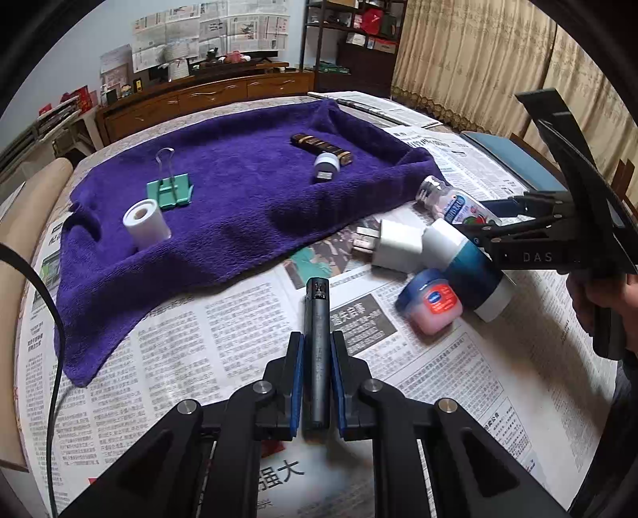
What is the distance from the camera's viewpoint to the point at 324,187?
0.502ft

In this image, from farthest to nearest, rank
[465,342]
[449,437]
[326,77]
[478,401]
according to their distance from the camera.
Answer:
[326,77]
[465,342]
[478,401]
[449,437]

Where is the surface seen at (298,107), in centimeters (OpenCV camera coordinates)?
(-2.4, -23.7, 28.2)

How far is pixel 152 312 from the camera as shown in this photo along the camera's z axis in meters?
0.129

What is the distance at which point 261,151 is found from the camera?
0.245 meters

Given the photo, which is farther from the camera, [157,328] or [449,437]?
[157,328]

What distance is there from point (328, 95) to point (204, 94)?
1.575 meters

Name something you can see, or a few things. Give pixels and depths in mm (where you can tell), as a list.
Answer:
- black pen [317, 319]: 115 mm
- green binder clip [172, 191]: 177 mm
- blue-white tube [467, 267]: 136 mm
- Vaseline jar [433, 305]: 129 mm
- white charger [397, 245]: 145 mm
- purple towel [239, 207]

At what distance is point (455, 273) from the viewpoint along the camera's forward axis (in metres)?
0.142

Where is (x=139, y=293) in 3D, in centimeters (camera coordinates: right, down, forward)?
(-10.3, 1.0, 11.7)

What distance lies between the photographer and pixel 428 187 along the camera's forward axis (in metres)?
0.194

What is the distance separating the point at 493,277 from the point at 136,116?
2.146 meters

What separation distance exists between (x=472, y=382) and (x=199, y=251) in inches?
7.06

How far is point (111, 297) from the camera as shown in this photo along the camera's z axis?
105 millimetres

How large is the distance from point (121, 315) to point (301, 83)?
90.36 inches

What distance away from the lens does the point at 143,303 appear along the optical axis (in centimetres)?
12.3

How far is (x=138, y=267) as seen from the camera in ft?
0.358
